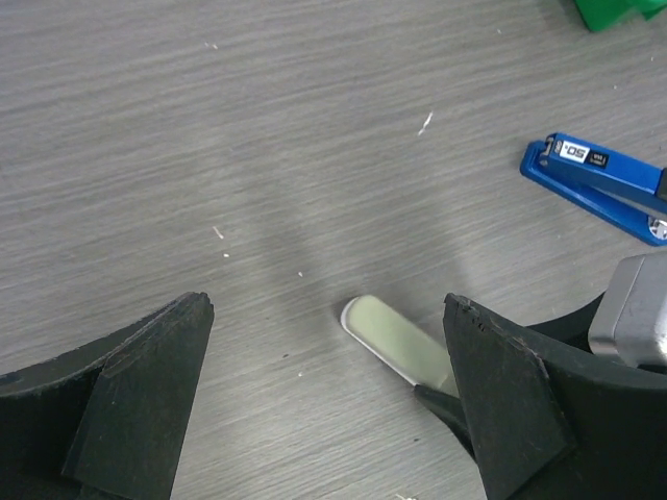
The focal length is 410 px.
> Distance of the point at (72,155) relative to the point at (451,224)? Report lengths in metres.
0.286
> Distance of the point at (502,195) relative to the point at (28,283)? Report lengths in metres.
0.358
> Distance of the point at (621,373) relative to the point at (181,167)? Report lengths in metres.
0.290
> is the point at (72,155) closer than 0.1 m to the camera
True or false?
False.
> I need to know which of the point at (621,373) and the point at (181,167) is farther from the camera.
point at (181,167)
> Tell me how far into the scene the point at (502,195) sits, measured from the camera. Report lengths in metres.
0.336
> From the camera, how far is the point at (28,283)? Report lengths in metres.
0.275
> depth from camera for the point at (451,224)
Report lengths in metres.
0.326
